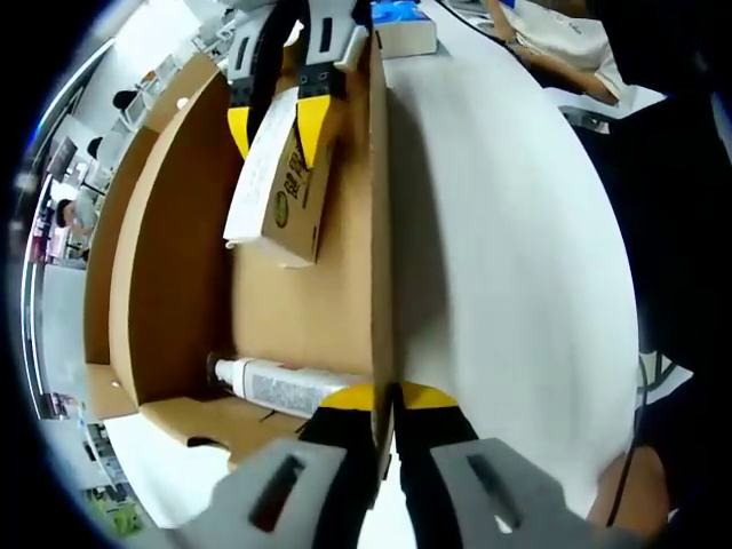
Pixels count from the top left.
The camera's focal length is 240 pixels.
<question>what is distance of the point at x=240, y=399 to the camera
A) 8.0 centimetres
B) 13.4 centimetres</question>
<answer>B</answer>
<question>Estimate how far from the lens the point at x=427, y=304 is.
A) 29.2 centimetres
B) 7.9 centimetres
C) 15.2 centimetres
D) 56.1 centimetres</question>
<answer>C</answer>
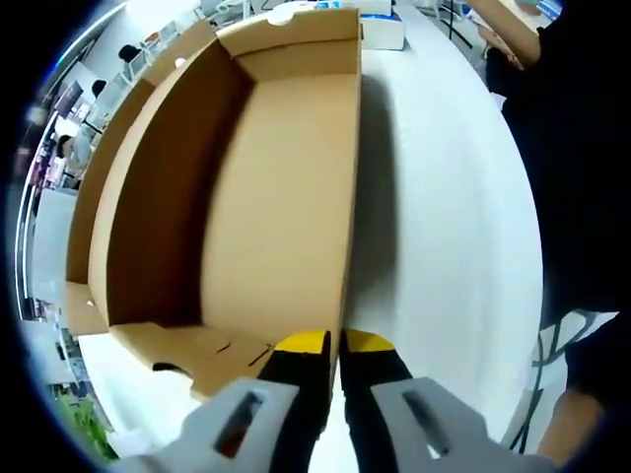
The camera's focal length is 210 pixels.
<question>what is distance of the point at x=203, y=339 to the camera
A) 12.2 centimetres
B) 5.7 centimetres
C) 2.7 centimetres</question>
<answer>A</answer>
<question>Estimate how far from the lens the point at x=455, y=242 is.
A) 10.4 centimetres
B) 14.5 centimetres</question>
<answer>B</answer>
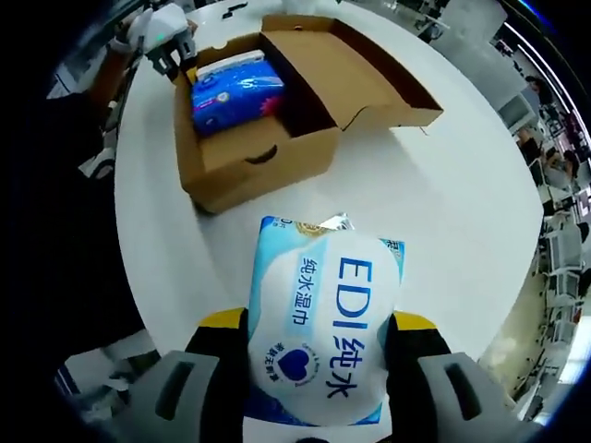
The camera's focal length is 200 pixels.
<question>what is distance of the point at x=172, y=189 to the camera
A) 36.2 centimetres
B) 23.0 centimetres
C) 14.7 centimetres</question>
<answer>B</answer>
<question>Estimate how far from the lens the point at x=186, y=312 is.
A) 42.6 centimetres
B) 19.9 centimetres
C) 62.4 centimetres
D) 29.1 centimetres</question>
<answer>B</answer>
